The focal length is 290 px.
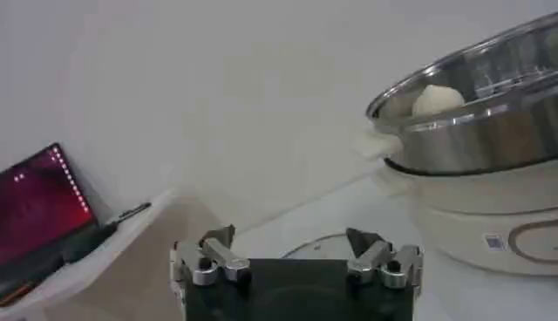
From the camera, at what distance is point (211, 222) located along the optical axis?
2.684 feet

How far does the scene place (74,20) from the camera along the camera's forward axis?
66.4cm

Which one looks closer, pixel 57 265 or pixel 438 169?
pixel 438 169

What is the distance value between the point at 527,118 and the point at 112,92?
0.790m

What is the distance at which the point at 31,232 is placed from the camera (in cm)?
77.7

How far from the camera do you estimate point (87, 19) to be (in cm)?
66.2

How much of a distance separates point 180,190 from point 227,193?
0.127 m

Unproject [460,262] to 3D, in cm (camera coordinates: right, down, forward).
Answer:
(24.8, 13.8, 38.5)

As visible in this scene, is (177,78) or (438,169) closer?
(438,169)

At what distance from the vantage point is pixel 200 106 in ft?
2.339

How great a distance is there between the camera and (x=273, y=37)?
655 millimetres

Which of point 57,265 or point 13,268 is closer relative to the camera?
point 57,265

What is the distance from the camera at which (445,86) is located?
477 mm

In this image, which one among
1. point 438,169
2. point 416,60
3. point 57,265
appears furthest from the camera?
point 416,60

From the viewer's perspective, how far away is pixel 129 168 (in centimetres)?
77.0

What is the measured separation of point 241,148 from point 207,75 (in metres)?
0.196

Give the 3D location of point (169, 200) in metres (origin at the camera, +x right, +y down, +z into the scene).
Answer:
(-0.253, 0.092, 0.677)

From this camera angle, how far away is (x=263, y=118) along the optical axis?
71.5cm

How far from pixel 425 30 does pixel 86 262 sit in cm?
80.9

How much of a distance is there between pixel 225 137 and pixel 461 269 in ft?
1.828

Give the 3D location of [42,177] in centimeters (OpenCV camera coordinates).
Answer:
(-62.4, 4.4, 75.8)

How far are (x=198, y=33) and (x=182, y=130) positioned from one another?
0.771 feet

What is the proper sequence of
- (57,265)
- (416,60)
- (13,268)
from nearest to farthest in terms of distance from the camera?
(57,265)
(416,60)
(13,268)
